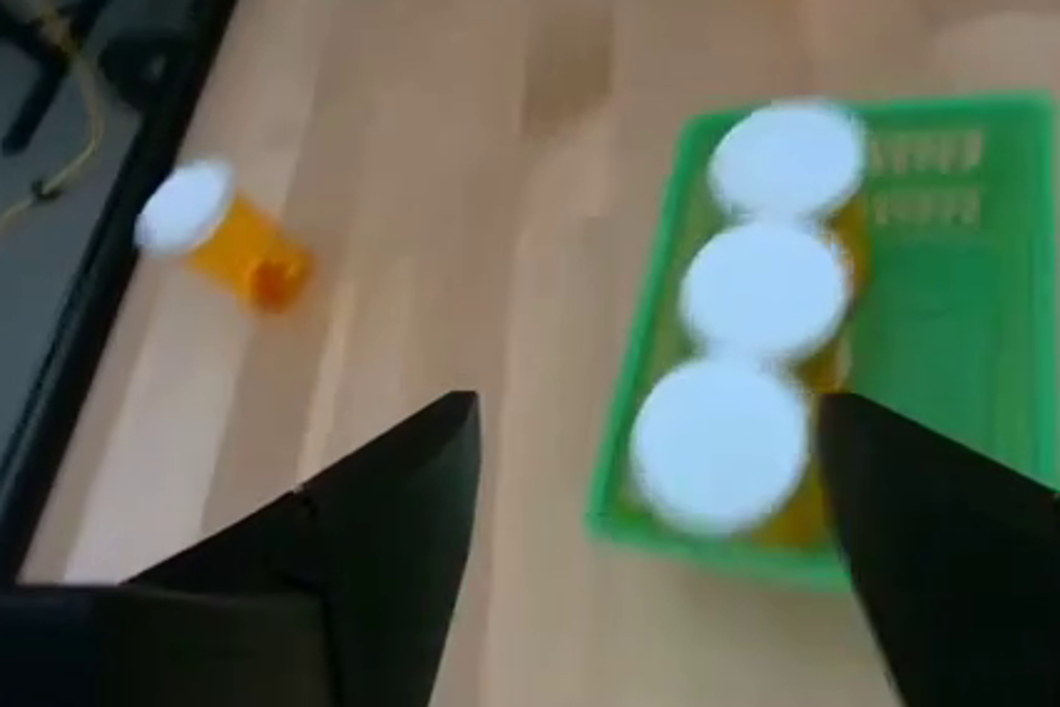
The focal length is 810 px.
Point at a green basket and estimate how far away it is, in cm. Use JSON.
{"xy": [956, 312], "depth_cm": 26.7}
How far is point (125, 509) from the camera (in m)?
0.361
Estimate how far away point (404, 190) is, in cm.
40.6
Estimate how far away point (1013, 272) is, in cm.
25.7
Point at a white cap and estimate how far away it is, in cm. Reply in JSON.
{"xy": [717, 446], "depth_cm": 20.1}
